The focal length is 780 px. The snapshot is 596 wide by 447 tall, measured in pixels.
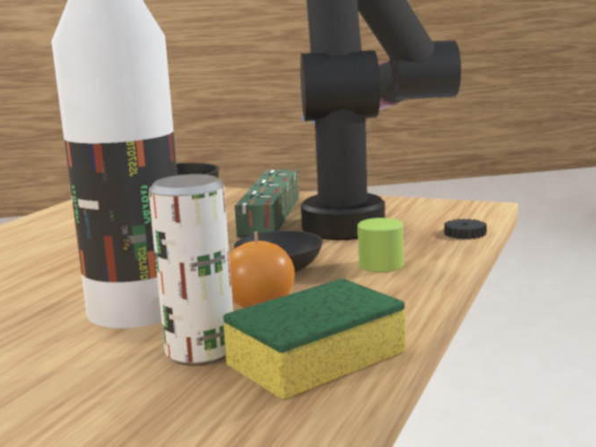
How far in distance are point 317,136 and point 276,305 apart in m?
0.335

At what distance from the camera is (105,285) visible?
64.3cm

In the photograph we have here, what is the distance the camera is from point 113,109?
0.603m

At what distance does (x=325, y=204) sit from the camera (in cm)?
87.8

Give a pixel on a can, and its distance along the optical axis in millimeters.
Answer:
(192,266), 549 millimeters

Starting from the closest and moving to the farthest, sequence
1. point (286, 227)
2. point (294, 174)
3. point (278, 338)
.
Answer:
point (278, 338) < point (286, 227) < point (294, 174)

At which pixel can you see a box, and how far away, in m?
[267, 202], 0.883 m

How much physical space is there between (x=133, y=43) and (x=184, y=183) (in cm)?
12.6

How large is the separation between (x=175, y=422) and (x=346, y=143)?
435mm

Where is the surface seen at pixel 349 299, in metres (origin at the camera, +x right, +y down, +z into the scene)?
(0.039, 0.056, 0.577)

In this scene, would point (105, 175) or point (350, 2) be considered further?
point (350, 2)

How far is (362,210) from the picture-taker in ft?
2.808

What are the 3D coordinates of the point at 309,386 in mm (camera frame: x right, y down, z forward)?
(8, 110, 525)

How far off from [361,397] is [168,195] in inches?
7.45

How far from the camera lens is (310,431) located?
1.562ft

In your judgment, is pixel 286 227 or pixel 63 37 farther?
pixel 286 227

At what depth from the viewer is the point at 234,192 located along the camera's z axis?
1.120 m

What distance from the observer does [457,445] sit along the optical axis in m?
1.586

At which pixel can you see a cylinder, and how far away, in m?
[380,245], 0.745 m

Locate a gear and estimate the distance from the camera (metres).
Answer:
(465,229), 0.843 metres

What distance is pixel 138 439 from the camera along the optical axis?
1.569 ft
